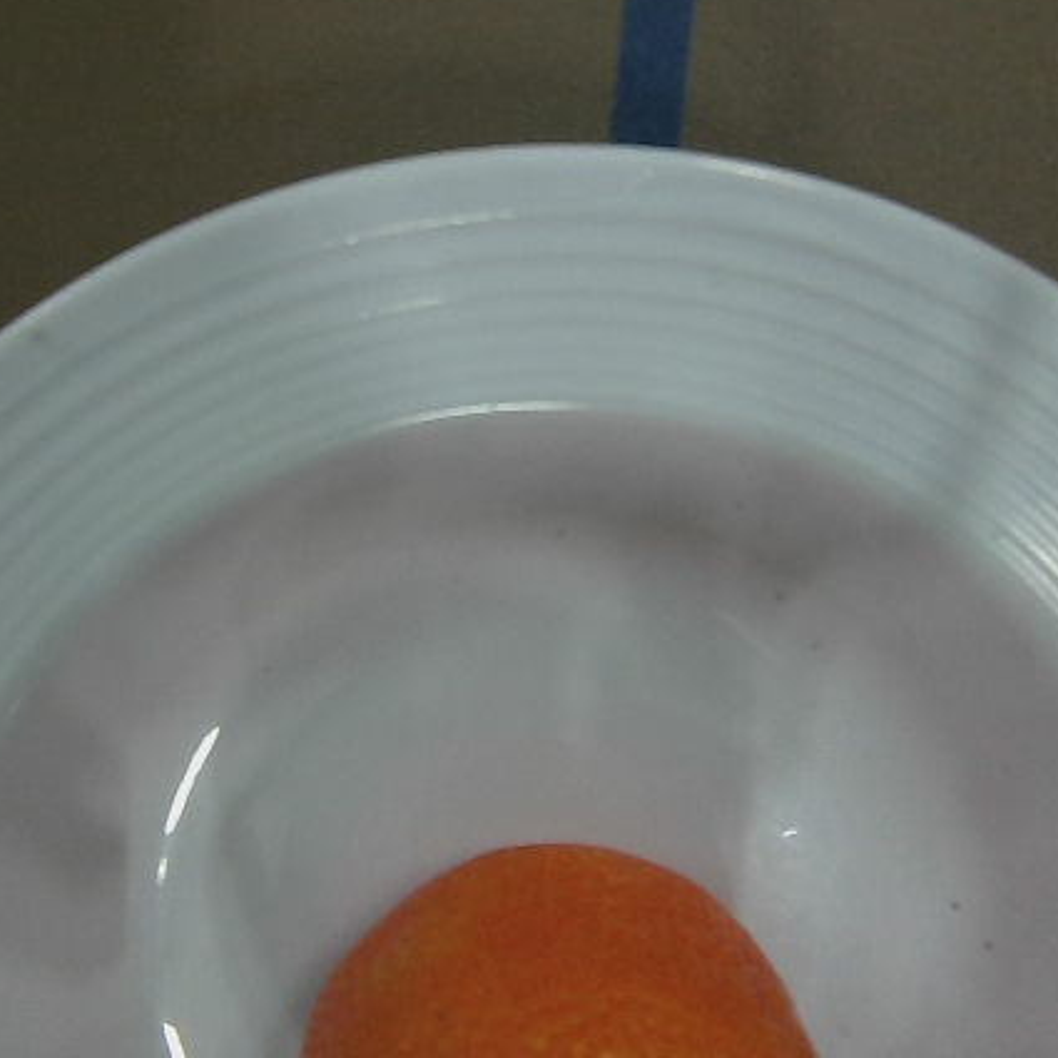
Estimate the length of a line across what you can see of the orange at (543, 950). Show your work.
True size ≈ 5.3 cm
Endpoints: (352, 950), (758, 950)
Size in pixels = 758 - 352 = 406 px
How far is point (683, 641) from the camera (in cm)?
15.9
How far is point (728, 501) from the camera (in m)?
0.14
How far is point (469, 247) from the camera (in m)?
0.13
